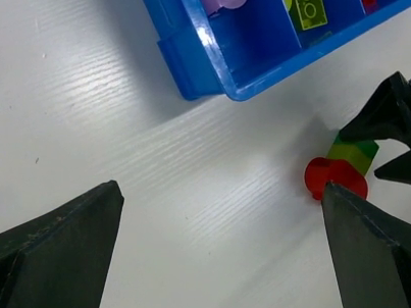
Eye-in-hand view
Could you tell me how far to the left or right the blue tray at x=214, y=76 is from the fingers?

left: 0.8 centimetres

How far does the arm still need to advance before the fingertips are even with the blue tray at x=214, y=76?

12.1 centimetres

